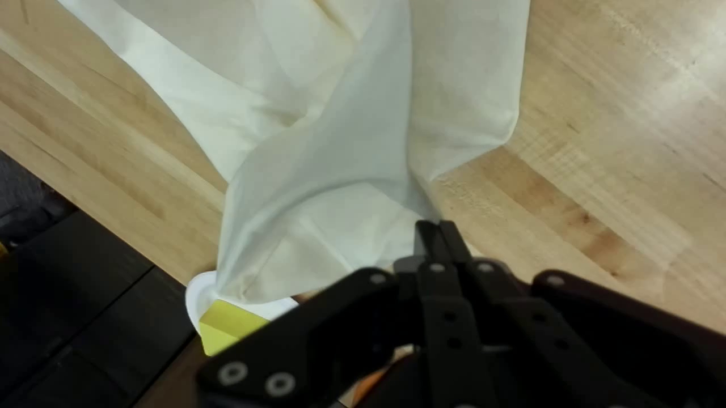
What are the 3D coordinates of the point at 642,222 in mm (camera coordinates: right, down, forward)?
(171, 11, 256)

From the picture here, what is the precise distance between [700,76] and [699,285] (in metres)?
0.139

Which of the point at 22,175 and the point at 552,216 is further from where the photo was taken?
the point at 22,175

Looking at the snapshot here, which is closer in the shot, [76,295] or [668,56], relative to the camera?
[668,56]

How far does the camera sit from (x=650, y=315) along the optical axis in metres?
0.105

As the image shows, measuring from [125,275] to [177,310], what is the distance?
30.1 centimetres

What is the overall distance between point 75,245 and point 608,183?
236.1 cm

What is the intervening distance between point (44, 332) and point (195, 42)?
2096 millimetres

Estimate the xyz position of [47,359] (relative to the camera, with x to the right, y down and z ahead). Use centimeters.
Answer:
(-135.6, 66.4, 178.8)

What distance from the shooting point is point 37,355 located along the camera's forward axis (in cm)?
177.7

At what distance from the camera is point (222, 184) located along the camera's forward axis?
1.291 ft

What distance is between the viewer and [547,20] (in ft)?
0.705

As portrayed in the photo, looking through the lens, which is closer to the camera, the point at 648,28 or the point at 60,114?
the point at 648,28

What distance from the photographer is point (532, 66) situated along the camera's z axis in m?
0.230

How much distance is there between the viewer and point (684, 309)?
27.9 cm

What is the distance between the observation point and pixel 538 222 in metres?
0.283

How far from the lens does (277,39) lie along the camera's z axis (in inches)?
10.70
